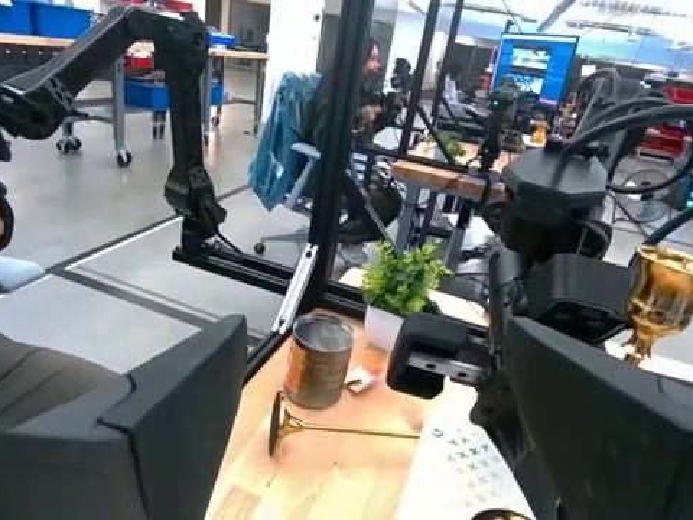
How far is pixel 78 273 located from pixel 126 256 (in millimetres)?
277

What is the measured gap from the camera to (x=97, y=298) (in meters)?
2.07

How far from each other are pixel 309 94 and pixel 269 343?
463mm

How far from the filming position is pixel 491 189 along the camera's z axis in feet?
6.04

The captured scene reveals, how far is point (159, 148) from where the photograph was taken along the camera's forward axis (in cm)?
455.6

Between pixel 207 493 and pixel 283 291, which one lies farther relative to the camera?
pixel 283 291

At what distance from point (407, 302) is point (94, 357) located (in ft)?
4.93

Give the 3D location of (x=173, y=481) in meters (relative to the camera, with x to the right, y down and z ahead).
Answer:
(-0.026, 0.034, 0.070)

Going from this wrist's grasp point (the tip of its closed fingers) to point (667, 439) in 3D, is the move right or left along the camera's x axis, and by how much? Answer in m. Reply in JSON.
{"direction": "right", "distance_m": 0.035}

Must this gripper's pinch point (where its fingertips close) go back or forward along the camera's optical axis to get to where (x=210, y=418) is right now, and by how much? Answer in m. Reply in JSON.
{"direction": "back", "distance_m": 0.026}

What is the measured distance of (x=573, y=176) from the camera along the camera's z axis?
302 mm

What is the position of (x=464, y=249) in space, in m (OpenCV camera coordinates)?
(0.756, -0.070, 3.038)

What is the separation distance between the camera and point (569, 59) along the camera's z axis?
2.70 m

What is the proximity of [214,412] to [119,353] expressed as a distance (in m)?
1.90

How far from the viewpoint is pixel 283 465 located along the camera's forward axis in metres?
0.48

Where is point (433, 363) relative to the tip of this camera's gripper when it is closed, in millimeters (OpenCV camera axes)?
(47, 47, 186)

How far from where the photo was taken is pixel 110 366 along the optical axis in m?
1.68

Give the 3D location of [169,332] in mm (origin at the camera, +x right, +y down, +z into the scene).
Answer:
(-735, 302, 1921)

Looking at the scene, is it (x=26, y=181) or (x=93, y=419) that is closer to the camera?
(x=93, y=419)

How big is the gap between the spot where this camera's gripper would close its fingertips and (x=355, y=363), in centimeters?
56.8

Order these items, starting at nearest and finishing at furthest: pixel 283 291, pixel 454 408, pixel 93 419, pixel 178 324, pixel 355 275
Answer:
pixel 93 419 → pixel 454 408 → pixel 283 291 → pixel 355 275 → pixel 178 324

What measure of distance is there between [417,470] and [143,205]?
10.115 ft

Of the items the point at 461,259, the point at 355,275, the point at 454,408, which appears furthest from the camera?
the point at 461,259

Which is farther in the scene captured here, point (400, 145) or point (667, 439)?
point (400, 145)

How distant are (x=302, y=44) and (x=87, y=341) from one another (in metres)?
3.70

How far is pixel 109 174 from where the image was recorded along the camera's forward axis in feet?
11.91

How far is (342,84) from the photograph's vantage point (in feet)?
2.16
